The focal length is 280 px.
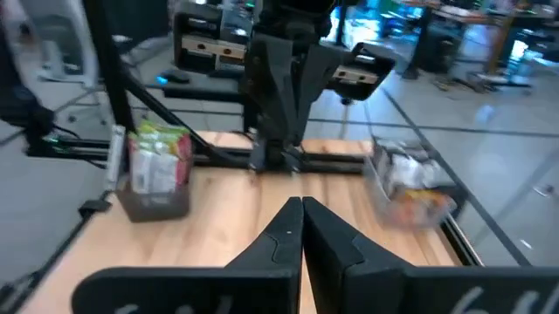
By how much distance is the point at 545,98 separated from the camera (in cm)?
410.2

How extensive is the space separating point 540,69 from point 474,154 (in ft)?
10.47

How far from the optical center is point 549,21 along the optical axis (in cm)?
388.1

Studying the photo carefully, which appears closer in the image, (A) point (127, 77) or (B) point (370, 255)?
(B) point (370, 255)

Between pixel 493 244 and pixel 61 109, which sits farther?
pixel 61 109

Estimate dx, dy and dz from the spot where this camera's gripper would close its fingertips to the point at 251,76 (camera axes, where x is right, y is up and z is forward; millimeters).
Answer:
(-31, 84, 112)

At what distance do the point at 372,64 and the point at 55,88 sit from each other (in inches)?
155.06

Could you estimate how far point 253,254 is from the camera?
0.06 metres

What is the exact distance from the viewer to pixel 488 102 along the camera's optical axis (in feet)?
12.48

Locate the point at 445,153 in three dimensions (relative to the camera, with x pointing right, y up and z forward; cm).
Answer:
(158.9, 6.7, 264.5)

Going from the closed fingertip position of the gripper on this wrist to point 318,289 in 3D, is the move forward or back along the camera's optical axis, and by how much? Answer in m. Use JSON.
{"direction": "back", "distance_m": 0.030}

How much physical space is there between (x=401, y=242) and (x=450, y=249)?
95 mm

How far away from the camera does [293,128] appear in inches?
7.87

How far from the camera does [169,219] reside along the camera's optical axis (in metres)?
0.58

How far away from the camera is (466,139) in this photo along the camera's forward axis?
2.90 meters

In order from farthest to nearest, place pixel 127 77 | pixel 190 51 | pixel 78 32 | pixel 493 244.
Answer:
1. pixel 78 32
2. pixel 493 244
3. pixel 127 77
4. pixel 190 51

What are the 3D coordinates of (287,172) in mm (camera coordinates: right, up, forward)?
(28, -31, 737)

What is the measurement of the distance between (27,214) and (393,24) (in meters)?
5.38

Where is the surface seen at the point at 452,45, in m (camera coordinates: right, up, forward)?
(2.796, 1.820, 4.456)

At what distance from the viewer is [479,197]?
2.11 meters

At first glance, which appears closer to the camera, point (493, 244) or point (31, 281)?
point (31, 281)

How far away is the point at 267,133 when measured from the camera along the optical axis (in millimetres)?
709

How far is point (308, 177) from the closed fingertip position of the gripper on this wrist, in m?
0.62

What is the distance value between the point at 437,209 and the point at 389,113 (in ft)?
9.91

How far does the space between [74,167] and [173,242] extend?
2018 mm

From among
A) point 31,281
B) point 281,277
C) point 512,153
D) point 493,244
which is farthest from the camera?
point 512,153

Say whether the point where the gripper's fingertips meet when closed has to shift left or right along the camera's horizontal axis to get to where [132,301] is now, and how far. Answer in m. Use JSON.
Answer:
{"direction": "left", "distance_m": 0.029}
